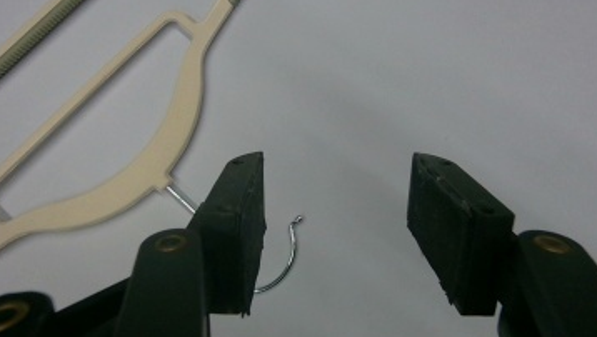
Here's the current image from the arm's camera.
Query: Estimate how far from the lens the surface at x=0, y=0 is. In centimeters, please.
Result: 21.9 centimeters
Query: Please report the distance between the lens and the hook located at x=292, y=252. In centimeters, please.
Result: 18.3 centimeters
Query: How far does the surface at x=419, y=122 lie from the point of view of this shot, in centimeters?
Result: 19.4 centimeters
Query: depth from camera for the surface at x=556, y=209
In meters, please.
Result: 0.181 meters
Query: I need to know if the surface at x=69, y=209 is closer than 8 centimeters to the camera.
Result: no
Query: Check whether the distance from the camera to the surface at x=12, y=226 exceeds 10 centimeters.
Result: yes
